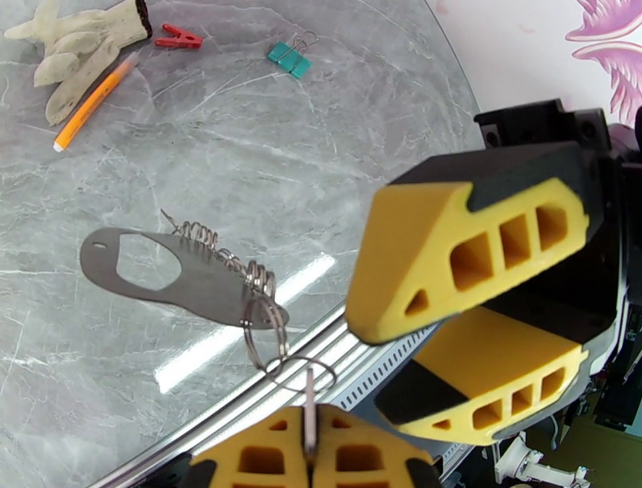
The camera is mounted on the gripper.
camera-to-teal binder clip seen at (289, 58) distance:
362 mm
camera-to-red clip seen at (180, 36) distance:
295 mm
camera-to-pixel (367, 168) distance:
440 mm
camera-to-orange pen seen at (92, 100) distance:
259 mm
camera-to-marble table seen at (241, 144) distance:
357 mm
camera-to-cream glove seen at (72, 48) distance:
219 mm
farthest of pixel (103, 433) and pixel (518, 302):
pixel (103, 433)
